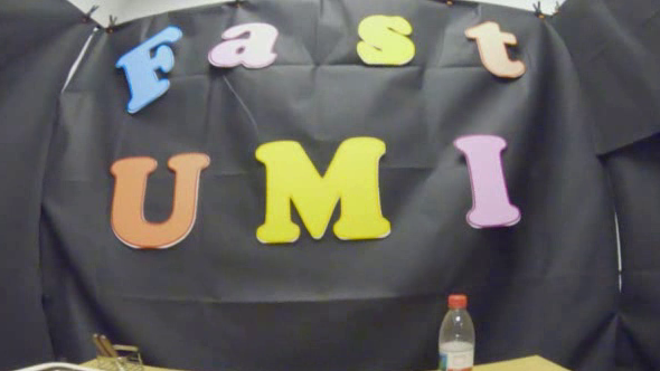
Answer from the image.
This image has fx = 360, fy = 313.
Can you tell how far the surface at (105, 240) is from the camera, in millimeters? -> 894 mm
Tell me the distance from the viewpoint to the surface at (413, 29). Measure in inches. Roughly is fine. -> 43 in
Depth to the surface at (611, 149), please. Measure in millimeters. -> 864 mm
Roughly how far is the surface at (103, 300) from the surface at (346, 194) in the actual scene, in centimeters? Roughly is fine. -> 77 cm
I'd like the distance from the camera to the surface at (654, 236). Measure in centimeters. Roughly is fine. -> 67 cm
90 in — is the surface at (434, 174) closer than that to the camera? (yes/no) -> yes
